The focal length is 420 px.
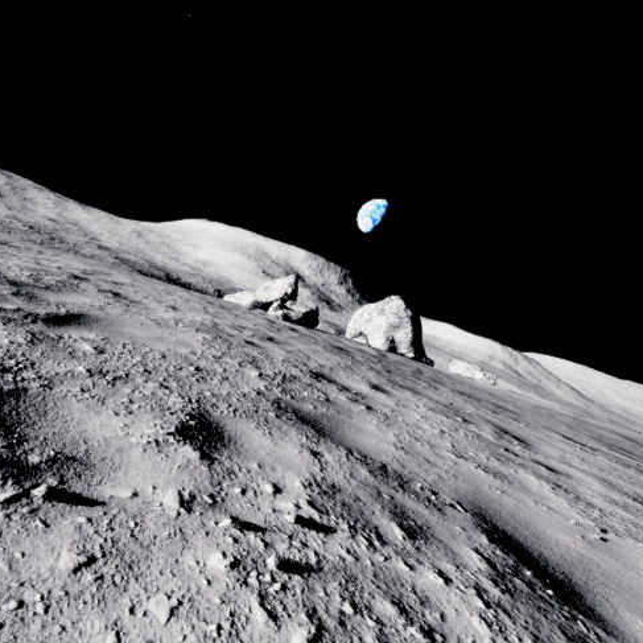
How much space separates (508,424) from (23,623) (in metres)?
7.34

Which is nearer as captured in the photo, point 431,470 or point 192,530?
point 192,530

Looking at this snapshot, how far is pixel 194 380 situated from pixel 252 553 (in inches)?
81.0

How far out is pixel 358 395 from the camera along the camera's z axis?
207 inches

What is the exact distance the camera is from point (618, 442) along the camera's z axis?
11.2 meters

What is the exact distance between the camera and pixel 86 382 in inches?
99.4

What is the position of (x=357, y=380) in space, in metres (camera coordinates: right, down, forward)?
(0.51, 0.91, 6.30)

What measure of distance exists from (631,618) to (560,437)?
6.40 metres

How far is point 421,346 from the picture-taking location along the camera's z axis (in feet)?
129

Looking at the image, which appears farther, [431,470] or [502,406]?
[502,406]

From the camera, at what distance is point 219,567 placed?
137 centimetres

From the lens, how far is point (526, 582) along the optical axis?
6.76ft

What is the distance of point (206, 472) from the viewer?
1977mm

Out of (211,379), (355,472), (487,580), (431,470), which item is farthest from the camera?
(211,379)

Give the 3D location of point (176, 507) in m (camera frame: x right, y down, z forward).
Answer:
(-0.58, 0.74, 1.61)

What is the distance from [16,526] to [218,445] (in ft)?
3.77

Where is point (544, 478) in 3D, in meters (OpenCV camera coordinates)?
(2.20, 1.58, 4.26)

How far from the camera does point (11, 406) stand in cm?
191

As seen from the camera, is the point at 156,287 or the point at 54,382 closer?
the point at 54,382

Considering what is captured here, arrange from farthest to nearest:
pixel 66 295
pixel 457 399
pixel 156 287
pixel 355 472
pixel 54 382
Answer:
pixel 156 287, pixel 457 399, pixel 66 295, pixel 355 472, pixel 54 382

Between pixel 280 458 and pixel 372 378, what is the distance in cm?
474

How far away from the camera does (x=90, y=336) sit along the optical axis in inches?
141

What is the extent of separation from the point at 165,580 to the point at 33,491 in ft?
1.81
